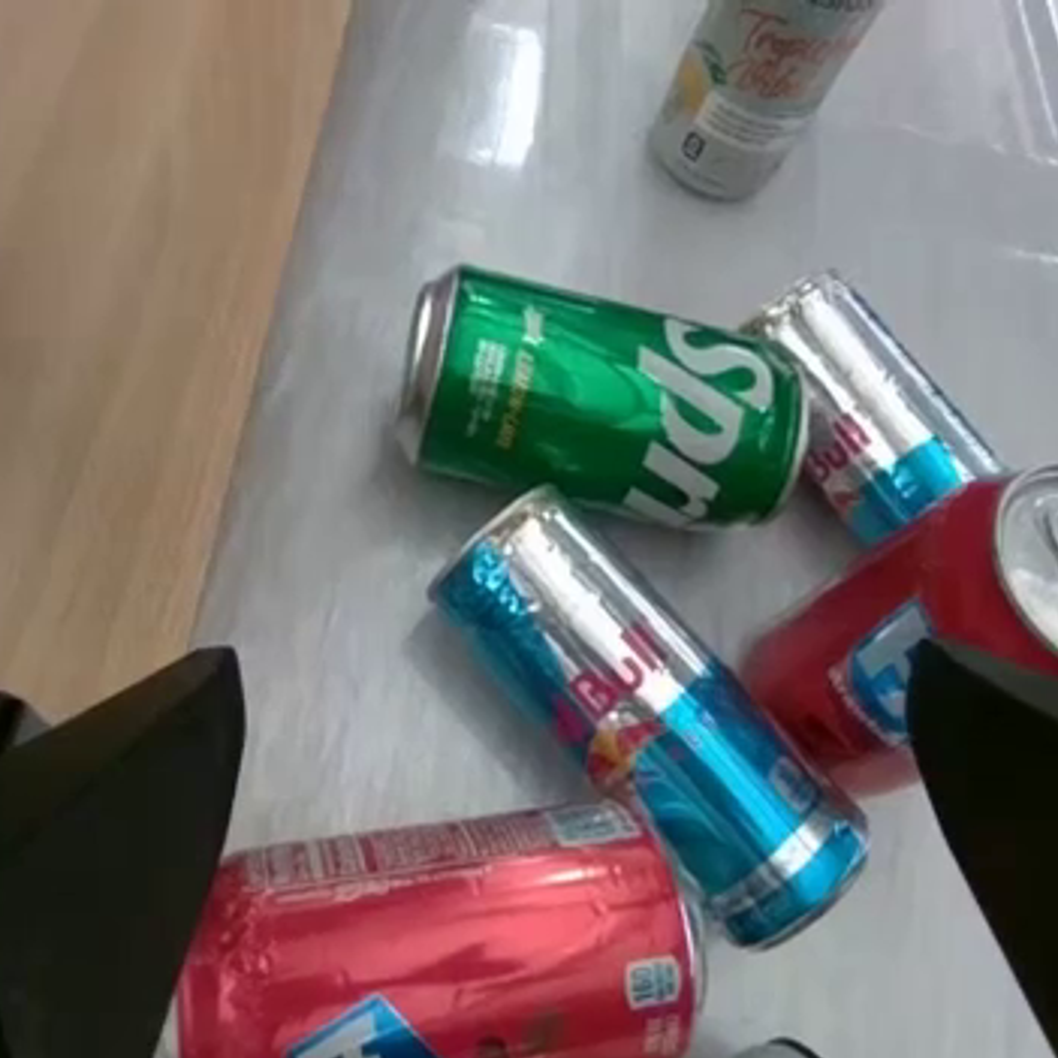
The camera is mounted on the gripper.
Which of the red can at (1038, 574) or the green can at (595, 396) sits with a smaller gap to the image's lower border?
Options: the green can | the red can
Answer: the red can
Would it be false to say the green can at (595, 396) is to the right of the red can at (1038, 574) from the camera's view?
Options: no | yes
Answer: yes
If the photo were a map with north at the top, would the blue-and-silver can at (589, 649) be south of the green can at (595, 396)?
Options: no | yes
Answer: yes
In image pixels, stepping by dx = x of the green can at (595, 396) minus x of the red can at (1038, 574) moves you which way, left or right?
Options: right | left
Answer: left
